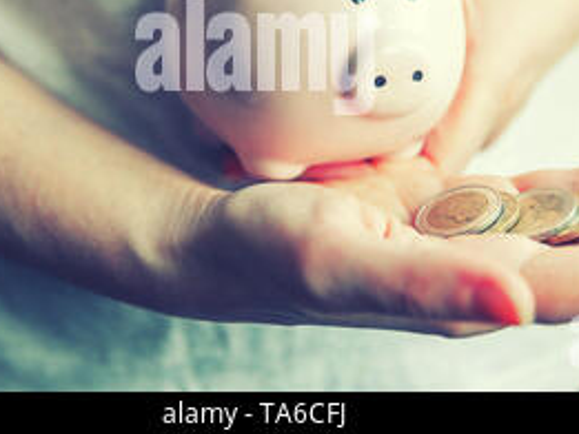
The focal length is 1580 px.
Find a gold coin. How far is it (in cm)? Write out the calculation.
Location: (460, 211)
Endpoints: (415, 222), (500, 202)
Apparent size = √((500 - 415)² + (222 - 202)²) = 87 px
Physical size ≈ 2.5 cm
Depth = focal length × physical size / apparent size = 1580 × 2.5 / 87 = 45.4 cm
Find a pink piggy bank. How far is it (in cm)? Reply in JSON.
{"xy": [322, 27], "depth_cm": 44.4}
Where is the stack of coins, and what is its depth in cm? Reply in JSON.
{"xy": [571, 213], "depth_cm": 44.6}
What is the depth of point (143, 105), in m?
0.517
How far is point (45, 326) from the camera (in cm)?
52.8
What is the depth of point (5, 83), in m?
0.494
